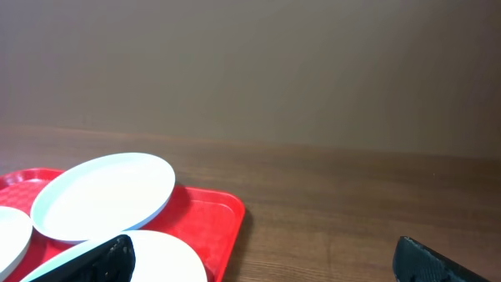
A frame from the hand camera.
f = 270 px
What distance is the red tray at 218,219 from the robot's fingertips?
11.9in
